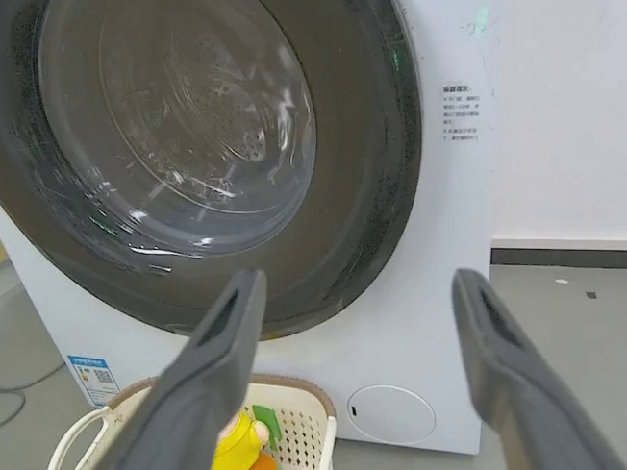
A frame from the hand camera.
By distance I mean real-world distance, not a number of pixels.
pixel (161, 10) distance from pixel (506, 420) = 494 mm
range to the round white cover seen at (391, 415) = 594 mm
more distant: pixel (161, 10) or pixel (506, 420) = pixel (161, 10)
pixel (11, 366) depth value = 982 mm
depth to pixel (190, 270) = 548 mm
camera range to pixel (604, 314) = 829 mm
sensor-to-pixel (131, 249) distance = 565 mm
